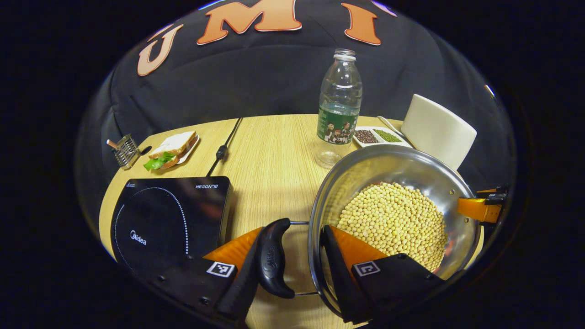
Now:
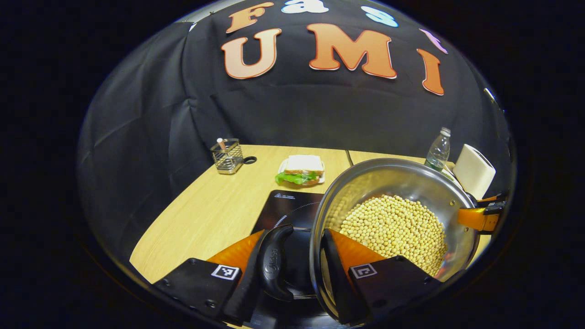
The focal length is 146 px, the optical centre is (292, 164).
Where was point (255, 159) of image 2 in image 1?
[151, 148]
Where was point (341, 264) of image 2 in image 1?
on the gripper
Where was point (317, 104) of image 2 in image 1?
[206, 78]
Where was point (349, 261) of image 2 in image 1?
on the gripper
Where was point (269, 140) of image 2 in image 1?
[174, 126]
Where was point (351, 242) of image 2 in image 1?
on the gripper
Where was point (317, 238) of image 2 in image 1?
on the gripper
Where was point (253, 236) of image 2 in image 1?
on the gripper
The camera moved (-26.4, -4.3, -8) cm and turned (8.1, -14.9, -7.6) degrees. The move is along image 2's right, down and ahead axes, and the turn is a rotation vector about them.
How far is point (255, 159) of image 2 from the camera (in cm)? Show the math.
In image 1: (151, 148)
Lens distortion: too large to triangulate
Depth ≈ 59.0 cm
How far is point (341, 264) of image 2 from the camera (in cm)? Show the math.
In image 1: it moves with the camera, so can't triangulate
Depth ≈ 6.8 cm
